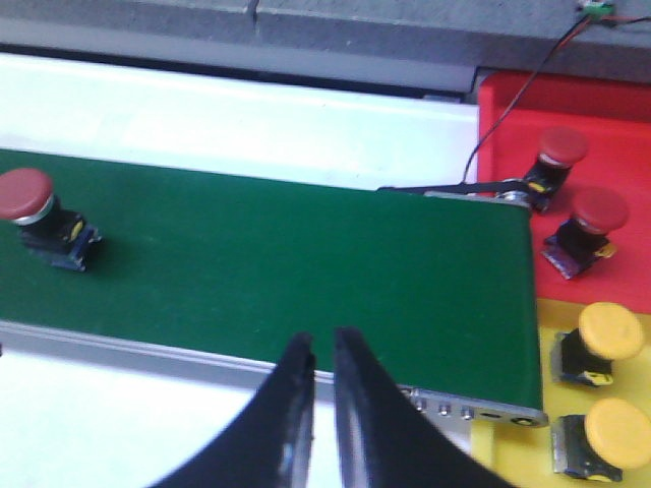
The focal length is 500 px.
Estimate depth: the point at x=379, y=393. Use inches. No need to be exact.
about 3in
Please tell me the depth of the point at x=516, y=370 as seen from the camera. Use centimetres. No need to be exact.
about 31cm
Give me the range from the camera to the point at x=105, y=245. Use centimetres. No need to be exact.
about 37cm
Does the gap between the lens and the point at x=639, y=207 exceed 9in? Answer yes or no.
yes
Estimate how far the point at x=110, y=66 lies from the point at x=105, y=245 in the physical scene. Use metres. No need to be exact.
about 0.32m
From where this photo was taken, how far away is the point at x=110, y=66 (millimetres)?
about 591mm
